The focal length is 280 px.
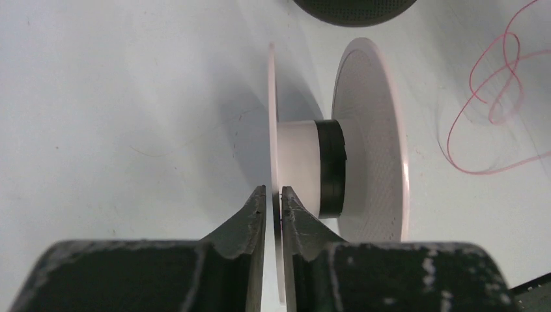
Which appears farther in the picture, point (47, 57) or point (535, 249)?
point (47, 57)

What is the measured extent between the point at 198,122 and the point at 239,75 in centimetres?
7.6

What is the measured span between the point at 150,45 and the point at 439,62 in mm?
356

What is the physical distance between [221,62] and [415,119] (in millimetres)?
245

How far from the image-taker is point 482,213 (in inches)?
12.68

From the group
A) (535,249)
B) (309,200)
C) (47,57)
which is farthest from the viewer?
(47,57)

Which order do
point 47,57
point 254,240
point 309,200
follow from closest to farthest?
point 254,240
point 309,200
point 47,57

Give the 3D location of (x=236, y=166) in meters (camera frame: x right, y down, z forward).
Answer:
(-0.046, 0.012, 0.337)

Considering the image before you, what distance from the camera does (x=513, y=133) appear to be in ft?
1.070

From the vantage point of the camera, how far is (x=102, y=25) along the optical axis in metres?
0.354

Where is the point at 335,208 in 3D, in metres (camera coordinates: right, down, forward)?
(0.040, 0.035, 0.188)

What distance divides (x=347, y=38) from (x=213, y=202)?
0.257 meters

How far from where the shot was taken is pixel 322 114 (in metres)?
0.337

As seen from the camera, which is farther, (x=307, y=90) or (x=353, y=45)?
(x=307, y=90)

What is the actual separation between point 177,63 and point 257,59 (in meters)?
0.100

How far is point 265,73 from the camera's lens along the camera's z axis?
342 mm

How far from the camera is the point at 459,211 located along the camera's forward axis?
0.323 meters

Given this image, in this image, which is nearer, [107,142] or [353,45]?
[353,45]

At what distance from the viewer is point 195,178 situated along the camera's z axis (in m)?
0.338

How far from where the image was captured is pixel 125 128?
1.132 feet

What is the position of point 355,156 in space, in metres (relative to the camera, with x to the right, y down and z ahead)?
(0.050, 0.000, 0.175)

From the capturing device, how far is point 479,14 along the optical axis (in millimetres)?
336

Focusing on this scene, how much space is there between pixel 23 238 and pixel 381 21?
511mm
